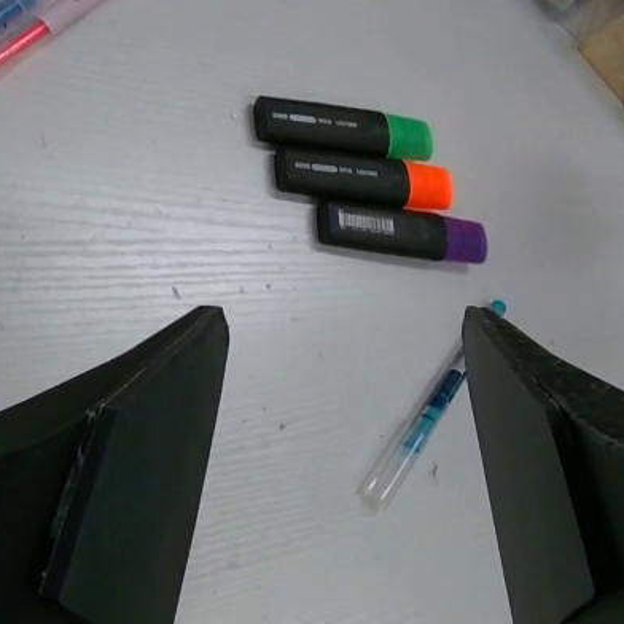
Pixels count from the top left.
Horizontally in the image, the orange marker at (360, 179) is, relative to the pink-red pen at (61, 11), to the right.
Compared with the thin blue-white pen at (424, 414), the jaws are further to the left in the image.
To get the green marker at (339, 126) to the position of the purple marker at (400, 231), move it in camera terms 3.1 cm right, 5.4 cm down and 0.4 cm forward.
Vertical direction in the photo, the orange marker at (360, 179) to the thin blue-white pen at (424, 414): down.
